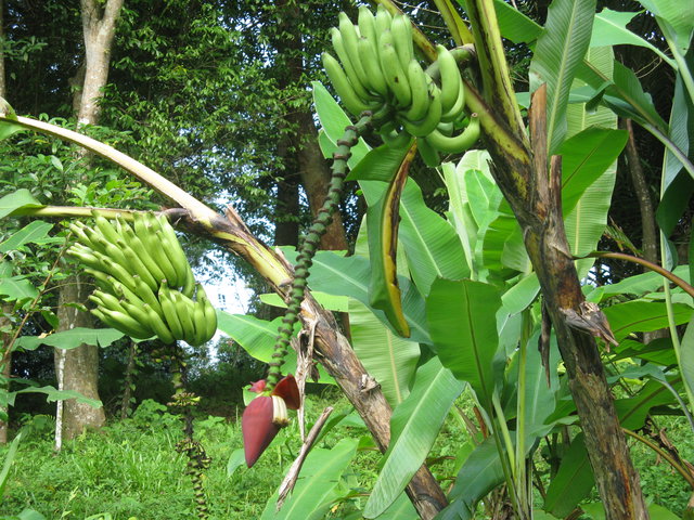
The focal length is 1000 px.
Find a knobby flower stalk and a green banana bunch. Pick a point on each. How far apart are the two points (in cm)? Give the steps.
Knobby flower stalk: at (277, 385), depth ≈ 181.1 cm
Green banana bunch: at (400, 85), depth ≈ 199.3 cm
Offset across the image ≈ 62.1 cm
Depth offset = 199.3 - 181.1 = 18.2 cm
Total distance = √(offset across the image² + depth offset²) = √(62.1² + 18.2²) = 64.7 cm
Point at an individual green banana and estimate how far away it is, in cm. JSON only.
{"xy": [352, 49], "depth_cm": 207.4}
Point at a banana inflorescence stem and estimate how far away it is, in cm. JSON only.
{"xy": [311, 246], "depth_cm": 183.2}
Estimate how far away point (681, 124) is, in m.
3.33
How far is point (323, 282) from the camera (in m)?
3.32
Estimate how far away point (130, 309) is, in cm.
244.1
